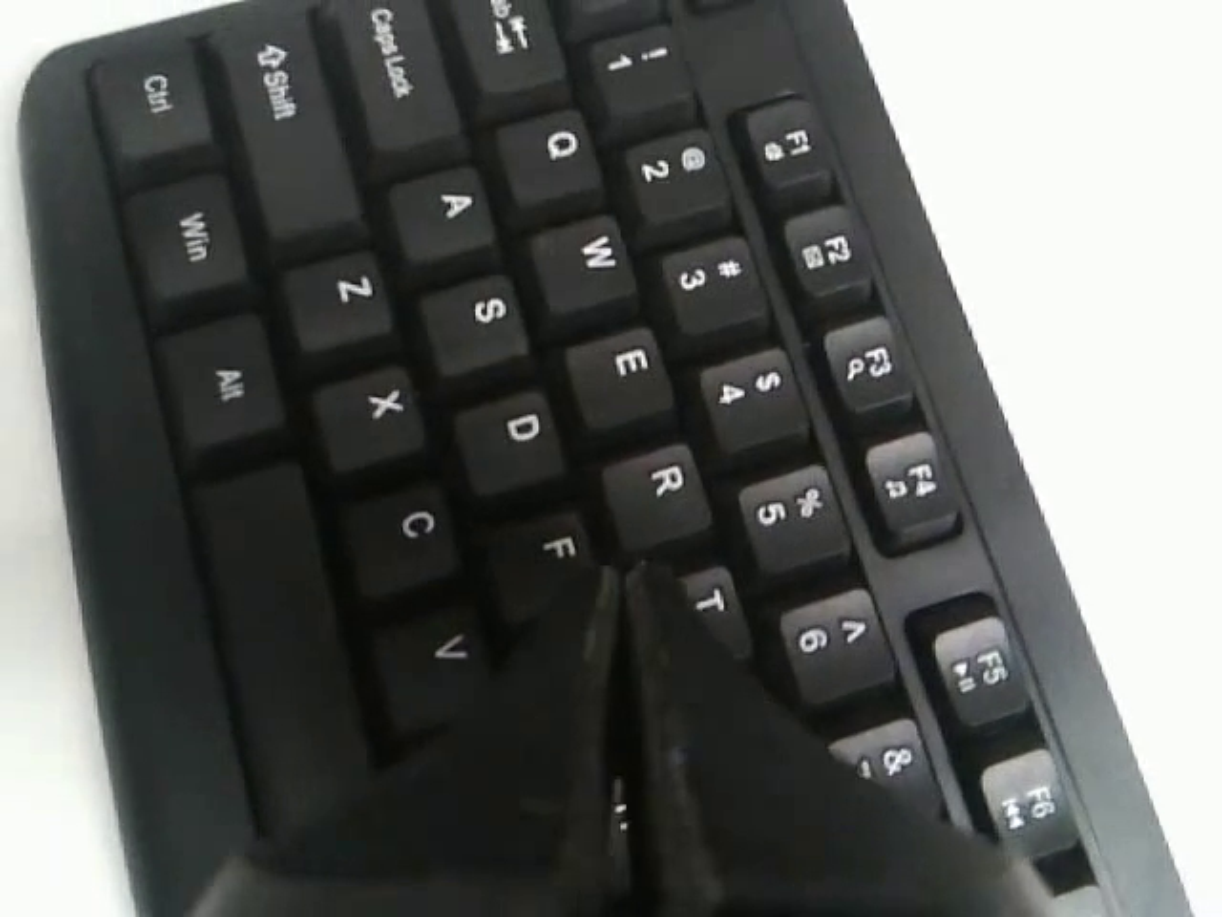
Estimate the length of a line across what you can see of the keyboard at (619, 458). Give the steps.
True size ≈ 14.8 cm
Opposite edges: (60, 458), (1016, 458)
Size in pixels = 1016 - 60 = 956 px
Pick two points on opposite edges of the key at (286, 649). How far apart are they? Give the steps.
True size ≈ 1.7 cm
Opposite edges: (226, 664), (341, 636)
Size in pixels = sqrt((341 - 226)^2 + (664 - 636)^2) = 118 px
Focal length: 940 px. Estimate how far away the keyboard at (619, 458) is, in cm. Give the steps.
Depth = focal length * true size / size in pixels = 940 * 14.8 / 956 = 14.6 cm
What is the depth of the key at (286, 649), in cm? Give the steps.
Depth = focal length * true size / size in pixels = 940 * 1.7 / 118 = 13.5 cm
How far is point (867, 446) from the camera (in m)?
0.144
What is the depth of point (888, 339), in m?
0.148
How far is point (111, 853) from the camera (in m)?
0.145
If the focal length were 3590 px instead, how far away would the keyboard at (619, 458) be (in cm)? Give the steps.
Depth = focal length * true size / size in pixels = 3590 * 14.8 / 956 = 55.6 cm
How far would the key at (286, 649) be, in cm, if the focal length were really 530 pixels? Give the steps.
Depth = focal length * true size / size in pixels = 530 * 1.7 / 118 = 7.6 cm
